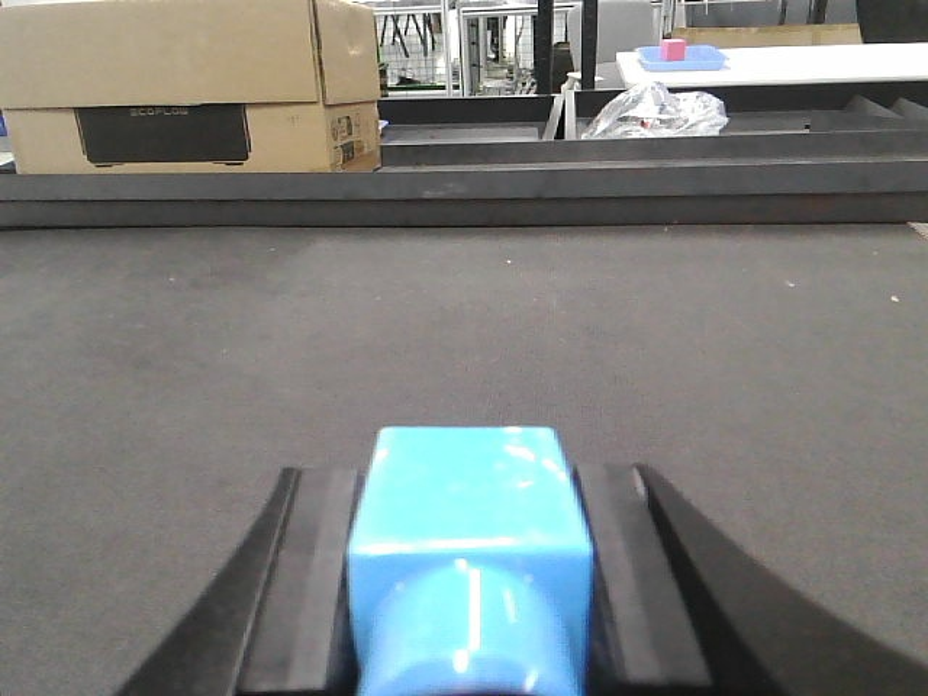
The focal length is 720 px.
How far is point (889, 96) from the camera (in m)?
1.671
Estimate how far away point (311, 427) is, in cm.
57.1
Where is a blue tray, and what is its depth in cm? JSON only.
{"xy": [703, 57], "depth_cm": 204.1}
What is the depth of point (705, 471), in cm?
49.9
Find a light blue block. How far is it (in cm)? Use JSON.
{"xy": [471, 547], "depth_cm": 8.8}
